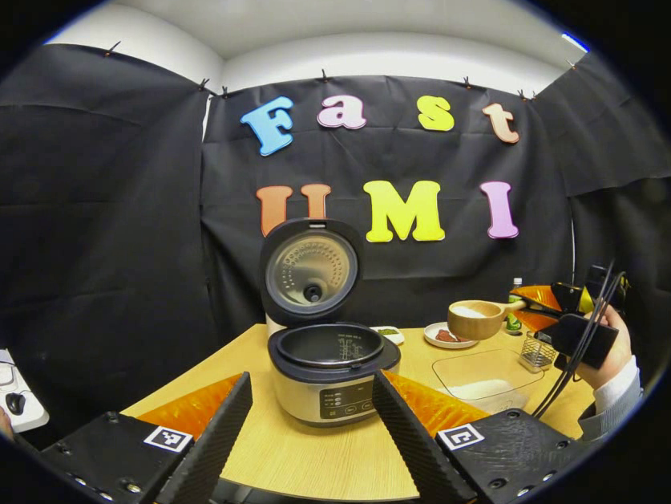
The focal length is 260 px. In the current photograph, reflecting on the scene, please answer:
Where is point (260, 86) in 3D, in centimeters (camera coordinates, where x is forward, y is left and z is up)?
(102.8, 36.4, 99.1)

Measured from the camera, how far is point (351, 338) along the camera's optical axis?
51.1 cm

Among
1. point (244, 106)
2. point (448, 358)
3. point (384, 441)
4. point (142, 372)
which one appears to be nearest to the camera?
point (384, 441)

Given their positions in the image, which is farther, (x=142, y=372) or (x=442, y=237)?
(x=442, y=237)

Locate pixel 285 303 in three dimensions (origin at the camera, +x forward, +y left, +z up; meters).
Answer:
(0.502, 0.100, -0.119)

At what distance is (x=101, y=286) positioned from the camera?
566 mm

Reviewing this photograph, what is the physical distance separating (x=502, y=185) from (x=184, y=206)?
1.390 m

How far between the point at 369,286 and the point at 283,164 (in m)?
0.686

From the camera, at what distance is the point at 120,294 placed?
0.636 metres

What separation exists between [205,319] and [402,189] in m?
1.054

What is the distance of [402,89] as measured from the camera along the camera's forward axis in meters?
1.011

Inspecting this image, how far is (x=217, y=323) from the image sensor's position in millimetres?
1026

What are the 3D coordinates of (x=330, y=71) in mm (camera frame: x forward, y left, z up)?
(1032, 1, 1092)

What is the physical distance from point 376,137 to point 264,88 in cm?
66.1

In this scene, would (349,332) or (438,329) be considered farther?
(438,329)

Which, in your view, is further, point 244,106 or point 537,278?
point 244,106

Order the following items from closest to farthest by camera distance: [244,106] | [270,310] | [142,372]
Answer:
[270,310], [142,372], [244,106]

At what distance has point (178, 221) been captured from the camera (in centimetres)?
89.6

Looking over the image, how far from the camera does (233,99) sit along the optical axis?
103.4cm

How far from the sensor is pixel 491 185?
0.956 meters

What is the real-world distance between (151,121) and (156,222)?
19.38 inches

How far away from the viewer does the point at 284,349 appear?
1.358ft

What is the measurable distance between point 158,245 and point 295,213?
571 millimetres
